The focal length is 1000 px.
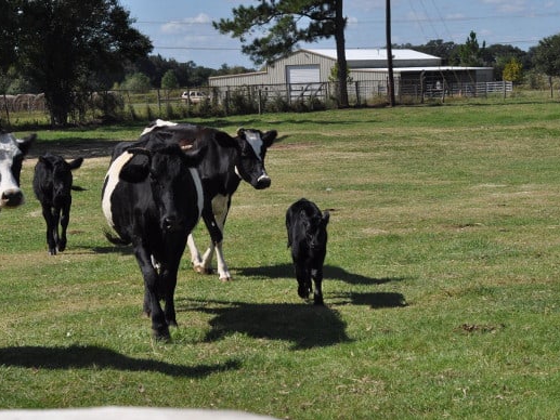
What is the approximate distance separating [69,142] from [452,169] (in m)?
17.8

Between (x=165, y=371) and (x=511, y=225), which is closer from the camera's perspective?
(x=165, y=371)

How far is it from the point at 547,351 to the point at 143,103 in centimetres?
5785

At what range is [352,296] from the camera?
37.4 ft

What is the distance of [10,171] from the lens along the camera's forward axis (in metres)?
8.06

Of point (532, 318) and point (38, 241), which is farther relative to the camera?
point (38, 241)

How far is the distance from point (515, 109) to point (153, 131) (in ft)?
136

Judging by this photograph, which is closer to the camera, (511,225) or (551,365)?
(551,365)

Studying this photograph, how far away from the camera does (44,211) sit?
50.9 ft

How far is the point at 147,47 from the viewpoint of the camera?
58.2m

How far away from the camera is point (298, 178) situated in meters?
26.5

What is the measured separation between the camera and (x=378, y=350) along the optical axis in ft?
28.6

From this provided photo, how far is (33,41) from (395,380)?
1893 inches

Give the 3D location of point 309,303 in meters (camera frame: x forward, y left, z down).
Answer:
(10.99, -0.32, 1.03)

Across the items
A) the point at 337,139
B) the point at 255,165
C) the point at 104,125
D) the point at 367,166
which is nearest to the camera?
the point at 255,165

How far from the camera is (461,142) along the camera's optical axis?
35.7m

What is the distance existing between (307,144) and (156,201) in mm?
26960

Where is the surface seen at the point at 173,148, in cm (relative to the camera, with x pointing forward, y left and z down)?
(986, 104, -60)

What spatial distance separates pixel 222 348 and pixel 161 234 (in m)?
1.38

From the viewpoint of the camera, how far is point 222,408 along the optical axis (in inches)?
281

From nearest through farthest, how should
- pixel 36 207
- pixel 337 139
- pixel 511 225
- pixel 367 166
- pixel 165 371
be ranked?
pixel 165 371, pixel 511 225, pixel 36 207, pixel 367 166, pixel 337 139

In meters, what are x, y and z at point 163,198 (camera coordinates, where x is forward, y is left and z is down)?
(9.50, 1.11, -0.11)

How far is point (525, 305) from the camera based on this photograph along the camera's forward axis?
10373mm
